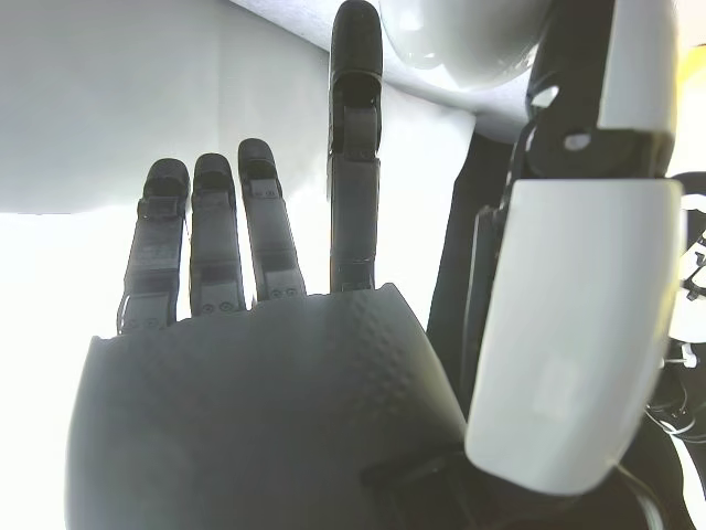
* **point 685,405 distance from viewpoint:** 48.0 centimeters
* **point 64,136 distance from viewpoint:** 19.6 centimeters
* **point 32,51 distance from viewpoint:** 17.4 centimeters
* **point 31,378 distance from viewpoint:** 22.3 centimeters
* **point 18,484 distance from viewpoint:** 23.0 centimeters
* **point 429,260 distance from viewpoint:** 48.0 centimeters
